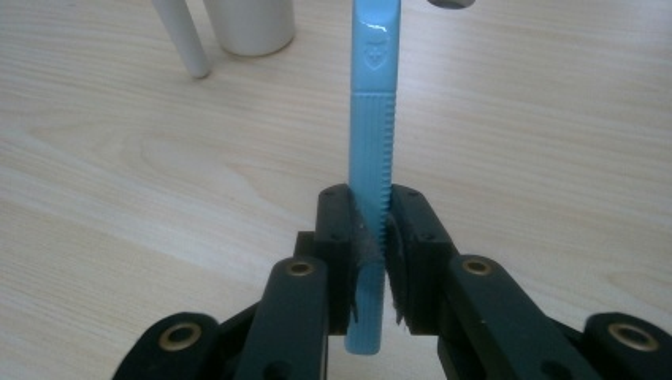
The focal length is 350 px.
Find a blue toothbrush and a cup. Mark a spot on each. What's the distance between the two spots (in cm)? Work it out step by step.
Blue toothbrush: pixel (365, 146), depth ≈ 7.9 cm
Cup: pixel (252, 22), depth ≈ 26.3 cm
Gap across the image ≈ 13.8 cm
Depth gap = 26.3 − 7.9 = 18.4 cm
Total distance = √(gap across the image² + depth gap²) = √(13.8² + 18.4²) = 23.0 cm
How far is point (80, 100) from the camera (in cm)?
26.9
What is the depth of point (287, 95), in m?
0.264
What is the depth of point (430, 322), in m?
0.076
